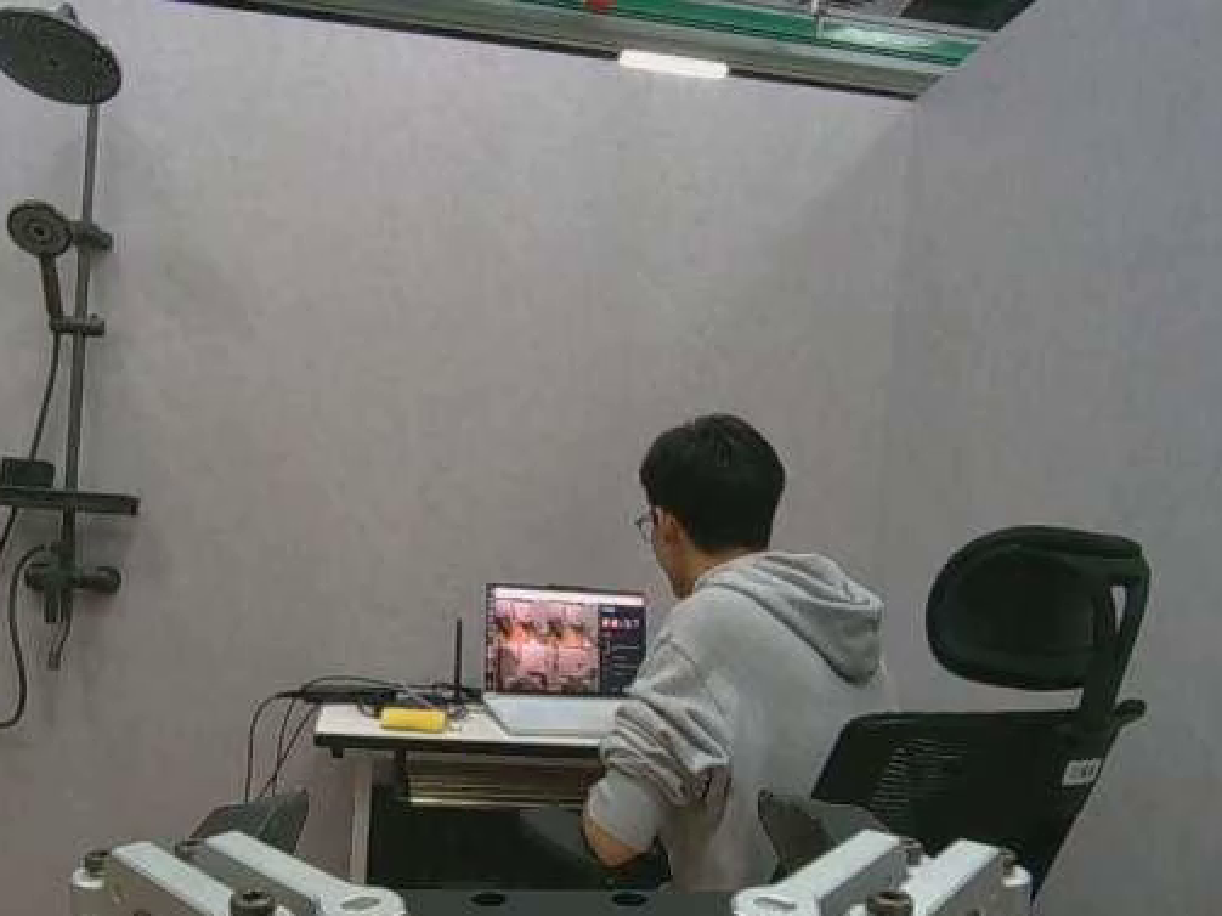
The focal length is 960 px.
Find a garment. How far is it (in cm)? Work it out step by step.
Pixel: (756, 669)
Opposite edges: (650, 844), (842, 572)
Apparent size = sqrt((842 - 650)^2 + (844 - 572)^2) = 333 px
True size: about 42.3 cm
Distance from the camera = focal length * true size / apparent size = 960 * 42.3 / 333 = 121.9 cm
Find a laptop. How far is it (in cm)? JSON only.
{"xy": [562, 645], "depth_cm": 196.1}
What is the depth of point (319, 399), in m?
2.07
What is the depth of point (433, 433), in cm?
210.4
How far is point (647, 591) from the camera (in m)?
2.17
